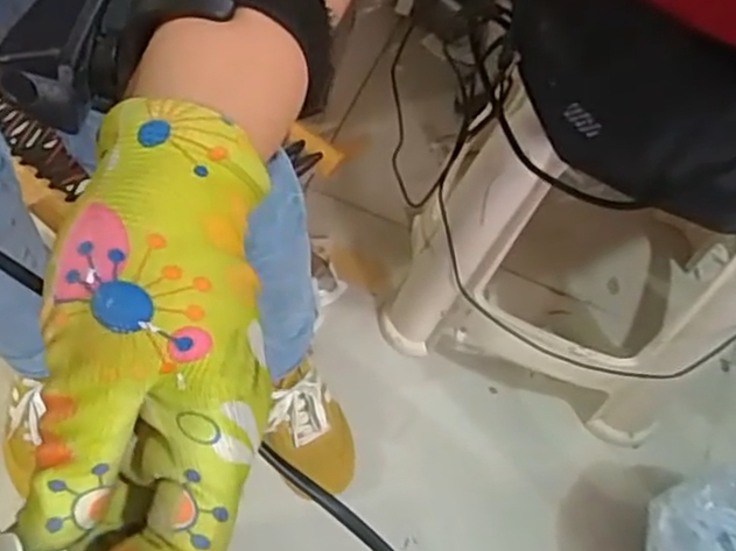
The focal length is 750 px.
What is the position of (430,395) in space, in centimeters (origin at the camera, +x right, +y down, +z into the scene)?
(7.3, 15.3, 95.2)

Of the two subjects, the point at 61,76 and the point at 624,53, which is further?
the point at 624,53

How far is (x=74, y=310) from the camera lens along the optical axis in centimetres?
17.8

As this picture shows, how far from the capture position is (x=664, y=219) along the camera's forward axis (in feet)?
3.83

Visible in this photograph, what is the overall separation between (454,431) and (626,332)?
281 millimetres

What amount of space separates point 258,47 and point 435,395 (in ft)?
2.52

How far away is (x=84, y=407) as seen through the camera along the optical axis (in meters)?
0.18

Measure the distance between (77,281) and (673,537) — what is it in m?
0.77

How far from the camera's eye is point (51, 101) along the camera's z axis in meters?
0.24

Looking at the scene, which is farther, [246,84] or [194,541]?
[246,84]

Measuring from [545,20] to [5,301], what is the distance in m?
0.49

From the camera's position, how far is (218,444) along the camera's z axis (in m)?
0.18

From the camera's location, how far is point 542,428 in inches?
37.76

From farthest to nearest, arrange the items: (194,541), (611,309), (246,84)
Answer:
(611,309) → (246,84) → (194,541)

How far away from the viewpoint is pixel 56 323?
0.18 metres

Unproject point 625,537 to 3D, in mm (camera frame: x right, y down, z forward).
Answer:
(294, 310, 905)

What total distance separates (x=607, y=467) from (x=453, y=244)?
37.2 cm

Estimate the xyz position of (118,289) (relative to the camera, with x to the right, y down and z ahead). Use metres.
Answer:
(-0.062, 0.004, 0.179)

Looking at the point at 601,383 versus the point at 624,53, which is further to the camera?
the point at 601,383

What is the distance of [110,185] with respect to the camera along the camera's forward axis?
192mm

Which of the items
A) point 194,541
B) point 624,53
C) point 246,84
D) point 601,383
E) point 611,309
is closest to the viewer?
point 194,541

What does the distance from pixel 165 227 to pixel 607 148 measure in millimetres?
399

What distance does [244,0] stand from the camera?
0.734 ft
